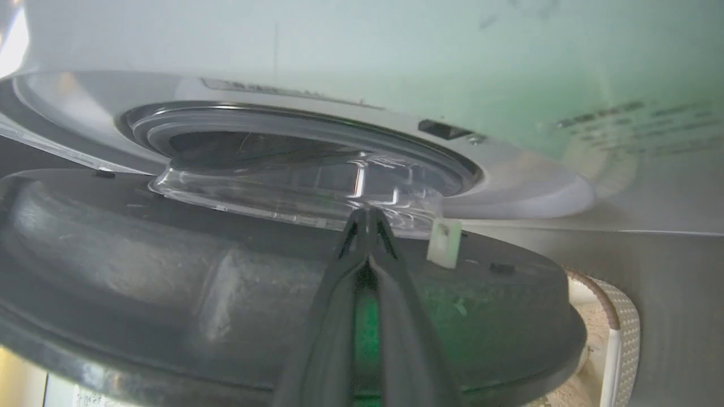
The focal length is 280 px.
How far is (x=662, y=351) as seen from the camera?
0.367m

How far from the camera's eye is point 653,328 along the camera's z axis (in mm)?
374

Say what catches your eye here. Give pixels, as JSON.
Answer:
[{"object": "door", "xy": [170, 271]}, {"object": "pale latch hook", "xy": [444, 251]}, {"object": "glass bowl", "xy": [294, 193]}, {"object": "washer", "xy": [339, 45]}]

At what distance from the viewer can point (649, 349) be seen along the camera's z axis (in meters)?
0.370

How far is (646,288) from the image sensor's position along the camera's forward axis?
385 millimetres
